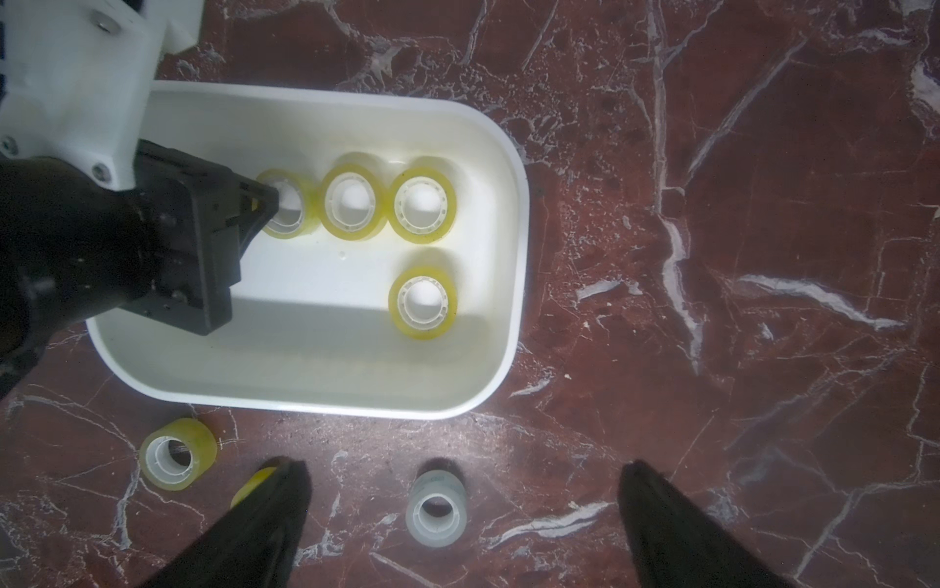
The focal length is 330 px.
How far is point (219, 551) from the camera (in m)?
0.063
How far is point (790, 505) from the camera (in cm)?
26.8
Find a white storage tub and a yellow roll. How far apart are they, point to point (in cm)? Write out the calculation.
White storage tub: at (311, 350), depth ≈ 24.7 cm
Yellow roll: at (171, 476), depth ≈ 25.1 cm
Difference across the image ≈ 14.2 cm
Depth difference = 25.1 - 24.7 = 0.4 cm
Distance = √(difference across the image² + depth difference²) = √(14.2² + 0.4²) = 14.2 cm
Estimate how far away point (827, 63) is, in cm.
23.2
